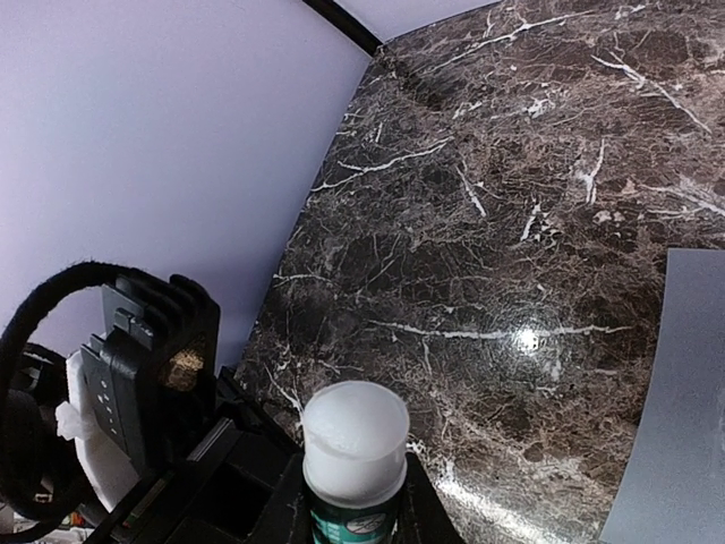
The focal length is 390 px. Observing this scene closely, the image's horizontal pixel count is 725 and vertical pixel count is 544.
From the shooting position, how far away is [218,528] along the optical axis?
107mm

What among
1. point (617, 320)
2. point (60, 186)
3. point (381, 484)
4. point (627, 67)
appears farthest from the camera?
point (60, 186)

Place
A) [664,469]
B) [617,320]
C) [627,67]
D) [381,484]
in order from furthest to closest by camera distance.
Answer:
[627,67], [617,320], [664,469], [381,484]

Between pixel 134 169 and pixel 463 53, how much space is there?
52.8 centimetres

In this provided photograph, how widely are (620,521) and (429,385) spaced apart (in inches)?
8.29

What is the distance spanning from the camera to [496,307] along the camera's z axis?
331 mm

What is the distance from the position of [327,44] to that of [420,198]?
0.464 meters

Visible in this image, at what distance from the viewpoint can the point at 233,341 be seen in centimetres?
66.6

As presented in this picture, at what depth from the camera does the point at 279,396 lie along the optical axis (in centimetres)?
51.8

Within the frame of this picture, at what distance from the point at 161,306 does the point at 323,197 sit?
1.810ft

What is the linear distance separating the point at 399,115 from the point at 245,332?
0.456m

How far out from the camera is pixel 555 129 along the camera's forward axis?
13.48 inches

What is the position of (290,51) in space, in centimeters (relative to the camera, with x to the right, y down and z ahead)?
(-11.7, -41.9, 65.0)

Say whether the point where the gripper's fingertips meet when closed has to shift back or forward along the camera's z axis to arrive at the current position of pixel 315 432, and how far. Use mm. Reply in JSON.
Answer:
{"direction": "back", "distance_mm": 26}

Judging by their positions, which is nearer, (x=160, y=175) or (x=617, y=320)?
(x=617, y=320)

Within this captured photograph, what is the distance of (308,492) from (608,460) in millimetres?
249

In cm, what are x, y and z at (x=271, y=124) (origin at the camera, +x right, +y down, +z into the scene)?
(-14.4, -26.5, 65.1)

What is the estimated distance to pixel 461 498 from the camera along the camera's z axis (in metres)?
0.281

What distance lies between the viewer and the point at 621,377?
0.228 meters

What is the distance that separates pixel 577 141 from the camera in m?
0.319

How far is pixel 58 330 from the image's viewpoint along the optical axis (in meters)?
0.481

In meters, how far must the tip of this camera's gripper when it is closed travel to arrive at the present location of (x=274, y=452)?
0.058

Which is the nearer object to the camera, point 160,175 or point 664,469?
point 664,469

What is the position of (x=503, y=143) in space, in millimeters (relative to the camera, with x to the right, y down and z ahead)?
(166, -141, 388)

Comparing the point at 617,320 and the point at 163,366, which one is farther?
the point at 617,320

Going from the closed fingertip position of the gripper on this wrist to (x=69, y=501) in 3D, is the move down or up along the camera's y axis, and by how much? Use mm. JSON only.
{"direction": "down", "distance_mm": 47}

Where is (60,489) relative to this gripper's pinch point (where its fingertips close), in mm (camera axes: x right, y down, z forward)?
(-131, 45, 27)
